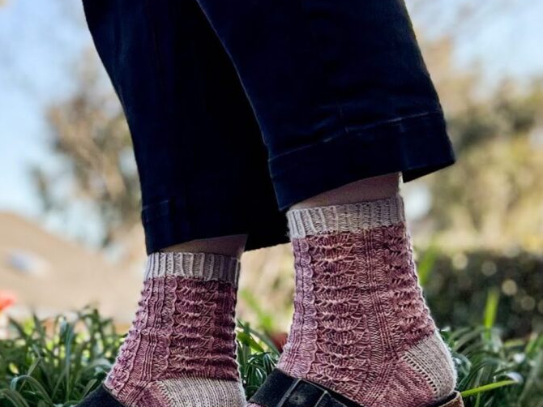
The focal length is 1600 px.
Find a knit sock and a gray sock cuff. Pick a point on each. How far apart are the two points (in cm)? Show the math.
Knit sock: at (354, 320), depth ≈ 120.9 cm
Gray sock cuff: at (345, 217), depth ≈ 118.7 cm
Offset across the image ≈ 7.8 cm
Depth offset = 120.9 − 118.7 = 2.2 cm
Straight-line distance = √(offset across the image² + depth offset²) = √(7.8² + 2.2²) = 8.1 cm
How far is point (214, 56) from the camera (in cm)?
132.3
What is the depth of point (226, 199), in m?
1.301
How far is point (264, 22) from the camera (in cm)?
117.1
